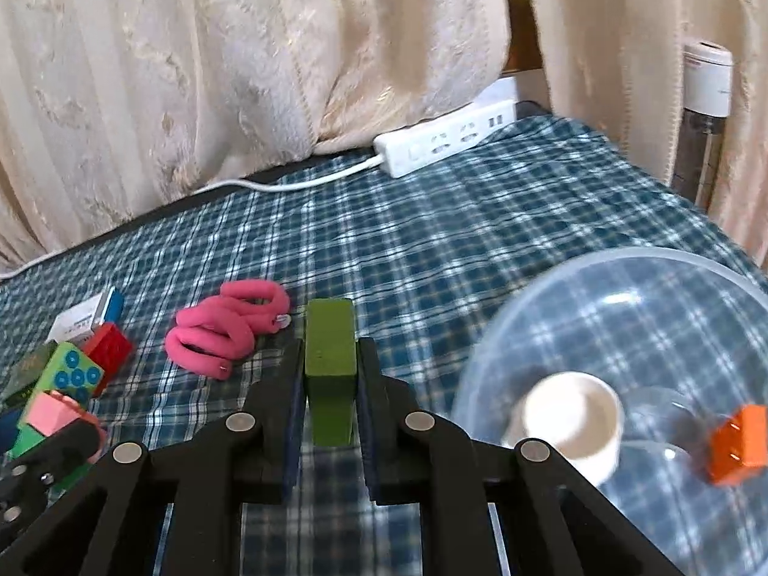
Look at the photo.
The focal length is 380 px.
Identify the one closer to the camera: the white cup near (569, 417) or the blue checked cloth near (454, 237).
white cup

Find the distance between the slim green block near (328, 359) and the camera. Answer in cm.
11

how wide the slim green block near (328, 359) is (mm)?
15

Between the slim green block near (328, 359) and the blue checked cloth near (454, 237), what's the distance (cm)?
22

